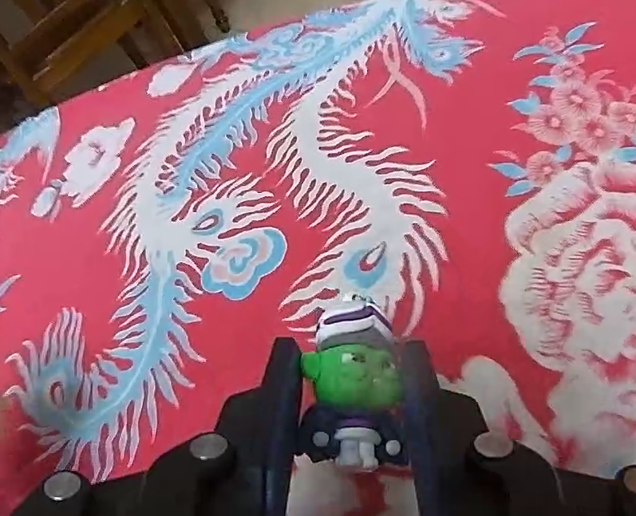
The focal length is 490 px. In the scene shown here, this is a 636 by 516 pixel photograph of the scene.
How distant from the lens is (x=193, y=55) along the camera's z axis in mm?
321

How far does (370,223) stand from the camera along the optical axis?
191mm

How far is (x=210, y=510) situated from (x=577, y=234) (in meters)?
0.149

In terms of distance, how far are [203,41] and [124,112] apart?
1168 mm

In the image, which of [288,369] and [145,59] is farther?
[145,59]

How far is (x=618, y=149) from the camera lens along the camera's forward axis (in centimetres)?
16.9

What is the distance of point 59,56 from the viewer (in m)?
0.896

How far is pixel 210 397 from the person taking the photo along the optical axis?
17.2 cm

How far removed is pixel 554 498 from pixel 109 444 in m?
0.166

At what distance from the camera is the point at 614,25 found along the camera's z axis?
21.0cm

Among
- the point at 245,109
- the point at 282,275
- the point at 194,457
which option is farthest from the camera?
the point at 245,109

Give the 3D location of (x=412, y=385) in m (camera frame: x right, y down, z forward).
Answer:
(0.020, 0.027, 0.100)

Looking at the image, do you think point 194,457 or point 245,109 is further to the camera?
point 245,109

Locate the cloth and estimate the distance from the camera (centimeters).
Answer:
(634, 259), 14.4 centimeters

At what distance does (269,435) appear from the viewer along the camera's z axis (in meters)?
0.086

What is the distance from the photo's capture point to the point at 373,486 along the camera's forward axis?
5.37 inches

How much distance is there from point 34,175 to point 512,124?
1.029 ft

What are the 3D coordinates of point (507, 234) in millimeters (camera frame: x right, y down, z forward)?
(68, -8, 167)
